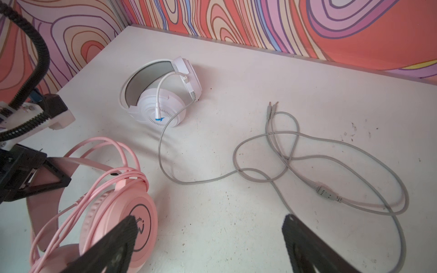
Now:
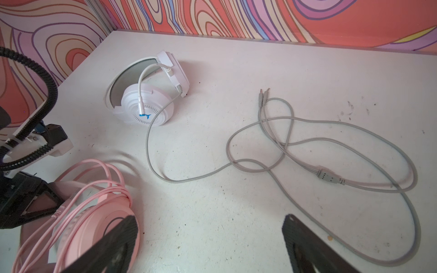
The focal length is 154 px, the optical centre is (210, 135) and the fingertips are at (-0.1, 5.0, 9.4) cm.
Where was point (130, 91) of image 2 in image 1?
[148, 95]
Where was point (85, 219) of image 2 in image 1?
[109, 205]
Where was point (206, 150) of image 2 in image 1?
[214, 156]
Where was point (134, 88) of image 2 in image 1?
[152, 92]
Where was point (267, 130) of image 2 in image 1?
[273, 143]
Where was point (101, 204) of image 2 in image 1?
[122, 190]
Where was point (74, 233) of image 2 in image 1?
[99, 219]
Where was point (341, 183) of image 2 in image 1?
[338, 201]
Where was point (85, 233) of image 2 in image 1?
[110, 217]
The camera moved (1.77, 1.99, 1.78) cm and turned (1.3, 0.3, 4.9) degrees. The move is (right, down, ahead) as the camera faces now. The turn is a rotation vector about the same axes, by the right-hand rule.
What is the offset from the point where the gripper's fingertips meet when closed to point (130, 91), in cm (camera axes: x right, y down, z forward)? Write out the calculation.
Match in image 1: (148, 95)
Lens distortion: small, but non-square pixels can throw off triangulation
Depth ≈ 27.5 cm
Right of the camera ≈ -14.3 cm
Down from the camera ≈ -7.4 cm
Offset = (right, down, depth) − fingertips = (-14.3, -7.4, 27.5) − (-0.1, 5.0, 9.4) = (-14.2, -12.4, 18.1) cm
Between the fingers? no
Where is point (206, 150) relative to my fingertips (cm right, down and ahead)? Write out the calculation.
Match in image 1: (214, 156)
Lens distortion: small
With the camera's turn undone = (214, 156) rotated by (-1.3, -0.3, -4.9) degrees = (215, 159)
Disparity in x = 215 − 206 = 9 px, too small to triangulate
Depth ≈ 30.5 cm
Right of the camera ≈ -0.7 cm
Down from the camera ≈ 2.7 cm
Offset = (right, down, depth) − fingertips = (-0.7, 2.7, 30.5) − (-0.1, 5.0, 9.4) = (-0.6, -2.3, 21.1) cm
Between the fingers? no
